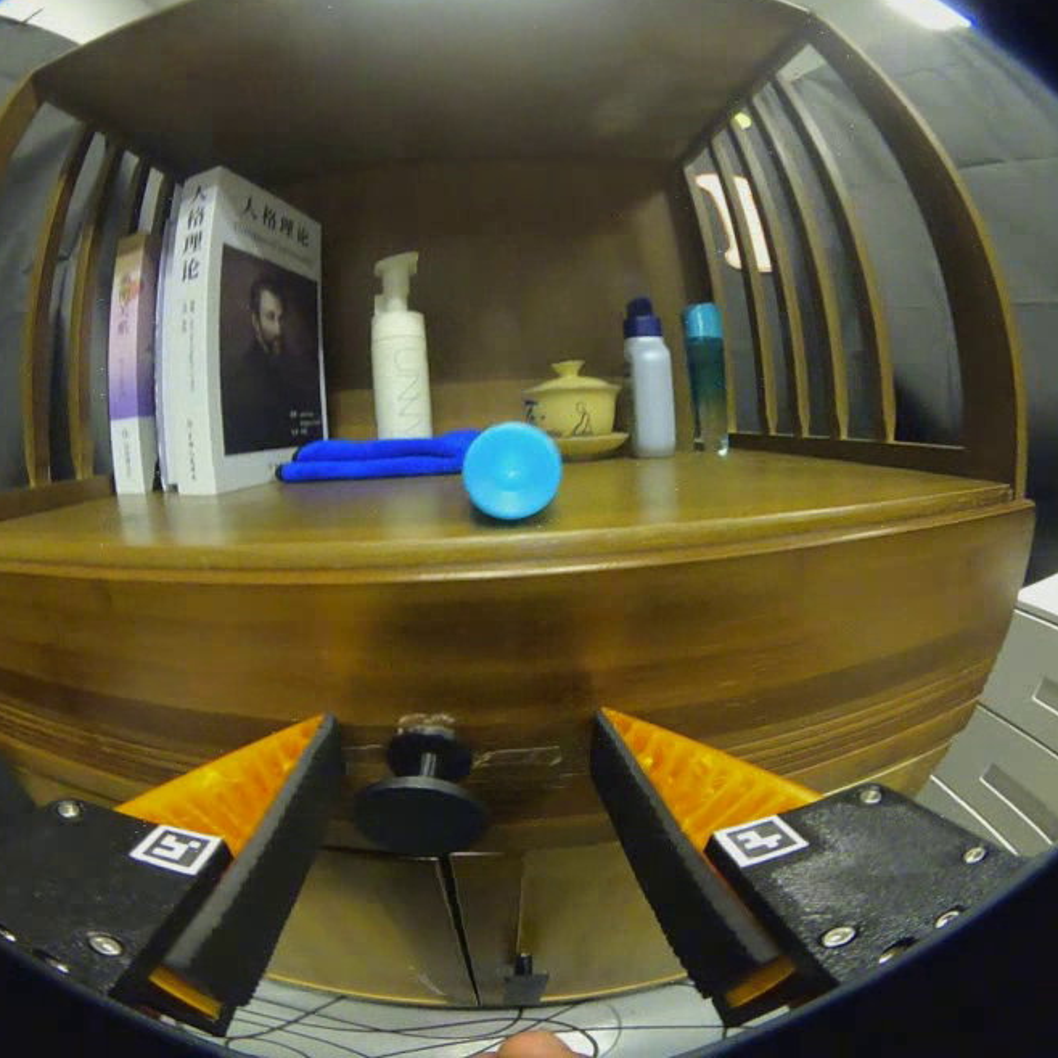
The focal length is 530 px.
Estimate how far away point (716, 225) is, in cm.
41.0
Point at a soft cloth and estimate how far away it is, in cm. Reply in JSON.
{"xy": [333, 457], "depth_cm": 35.8}
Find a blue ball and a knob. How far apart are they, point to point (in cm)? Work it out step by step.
Blue ball: pixel (512, 457), depth ≈ 16.5 cm
Knob: pixel (418, 814), depth ≈ 11.3 cm
Gap across the image ≈ 11.2 cm
Depth gap = 16.5 − 11.3 = 5.2 cm
Total distance = √(gap across the image² + depth gap²) = √(11.2² + 5.2²) = 12.3 cm
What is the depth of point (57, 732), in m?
0.160
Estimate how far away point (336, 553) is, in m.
0.153
